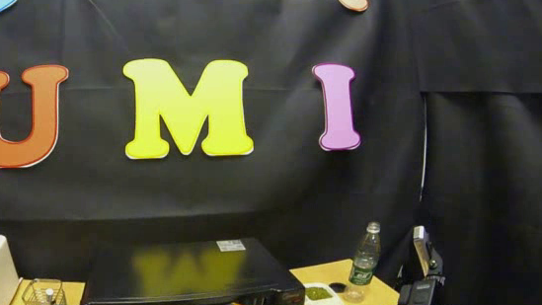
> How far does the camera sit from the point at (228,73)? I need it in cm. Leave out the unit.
84
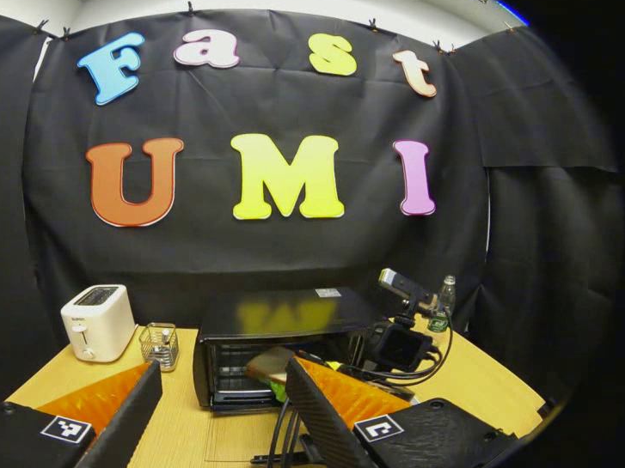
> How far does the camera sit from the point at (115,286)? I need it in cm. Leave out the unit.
53
